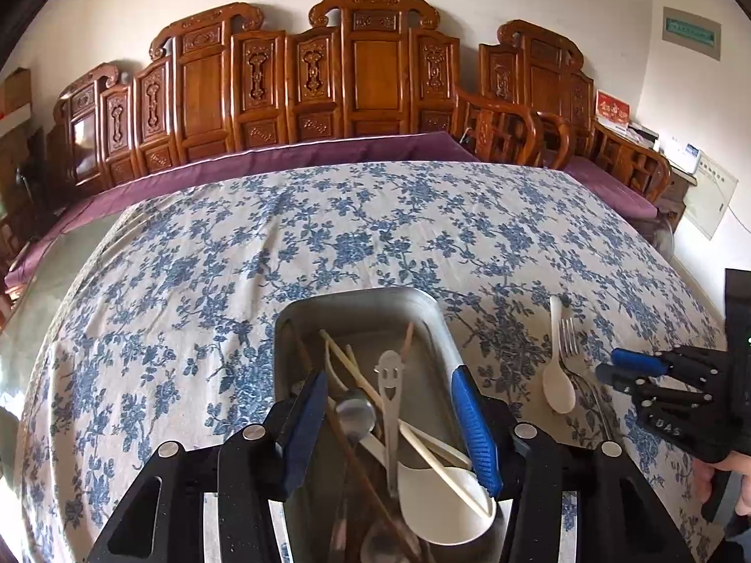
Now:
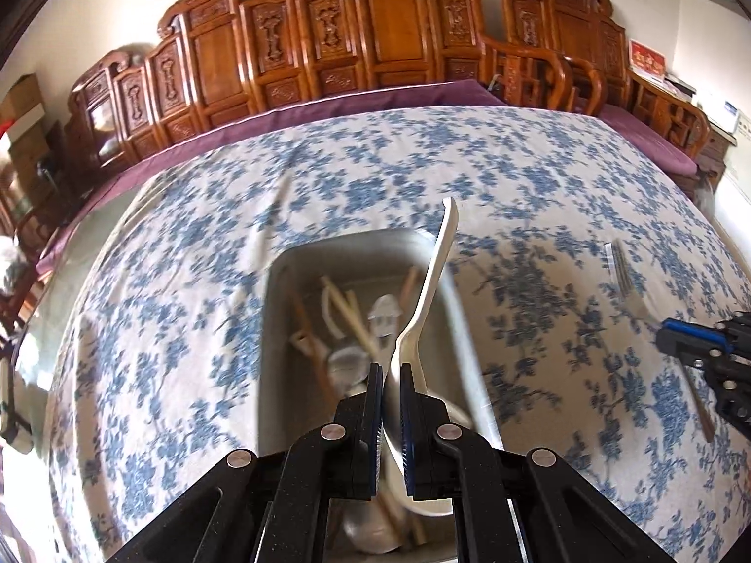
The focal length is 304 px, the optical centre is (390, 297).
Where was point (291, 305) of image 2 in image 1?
[293, 357]
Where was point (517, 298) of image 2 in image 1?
[501, 349]
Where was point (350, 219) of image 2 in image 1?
[341, 272]
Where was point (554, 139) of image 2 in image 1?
[526, 196]
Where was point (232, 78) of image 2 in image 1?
[214, 112]
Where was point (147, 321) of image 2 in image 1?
[131, 361]
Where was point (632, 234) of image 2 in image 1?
[600, 285]
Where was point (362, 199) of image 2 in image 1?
[350, 253]
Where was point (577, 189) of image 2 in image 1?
[549, 245]
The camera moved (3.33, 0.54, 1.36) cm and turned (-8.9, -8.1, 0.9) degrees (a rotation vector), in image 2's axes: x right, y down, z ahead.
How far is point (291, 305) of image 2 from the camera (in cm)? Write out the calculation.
In image 1: (293, 357)
Lens distortion: small
Without the rotation = (293, 357) rotated by (8.9, 8.1, -0.9) degrees = (341, 309)
Parallax in x = 341 - 291 = 50 px
Pixels from centre = 341 - 390 = -49 px
Depth = (focal length * move right - pixels from centre * move ahead) / parallax = (304 * 3.33 - (-49) * 1.36) / 50 = (1012.32 - (-66.64)) / 50 = 1078.96 / 50 = 21.6 cm
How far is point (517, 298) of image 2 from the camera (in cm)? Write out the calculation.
In image 1: (501, 349)
Lens distortion: too large to triangulate
Depth: about 23.8 cm
